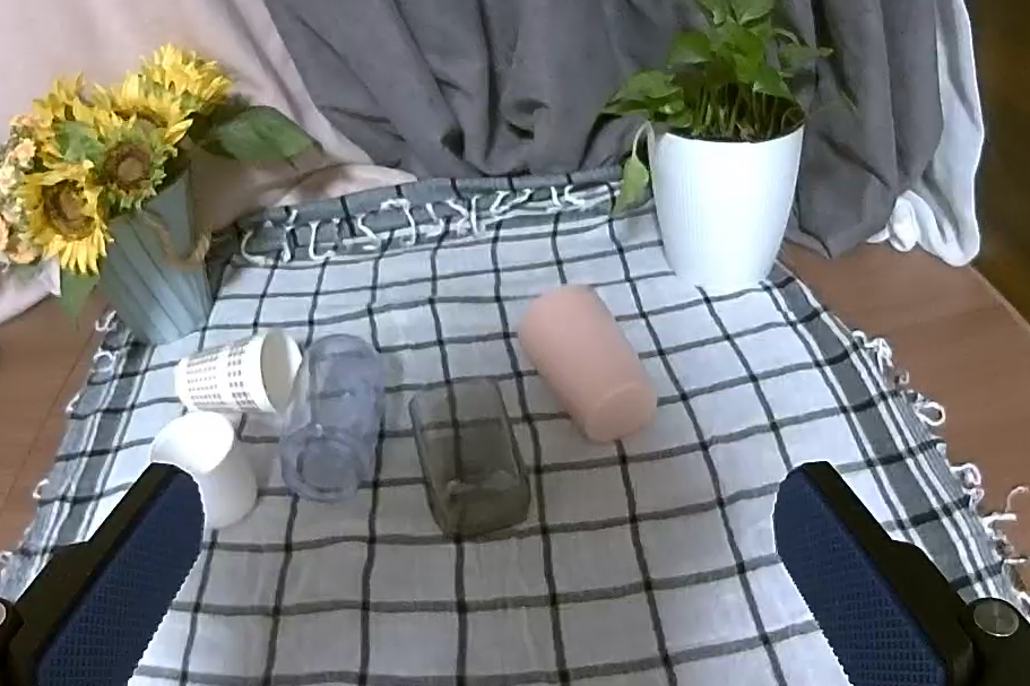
> For the pink cup at (573, 340), is its width over 3 cm? Reply YES or NO.
YES
> How long is the pink cup at (573, 340), measured along its longest visible side? Roughly is fine.
Somewhere around 12 cm.
> Range to the pink cup at (573, 340)? Roughly is fine.
It's roughly 49 cm from the lens.
> Compare the depth of the white potted plant at (724, 115) and the white cup at (196, 442); which is closer to the camera?
The white cup is nearer the lens.
